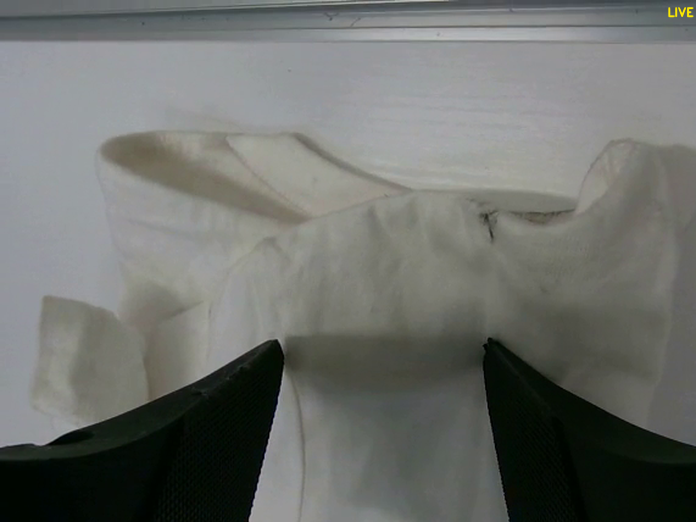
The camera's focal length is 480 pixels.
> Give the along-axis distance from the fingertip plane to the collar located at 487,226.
Approx. 0.019 m
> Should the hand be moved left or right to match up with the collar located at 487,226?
Right
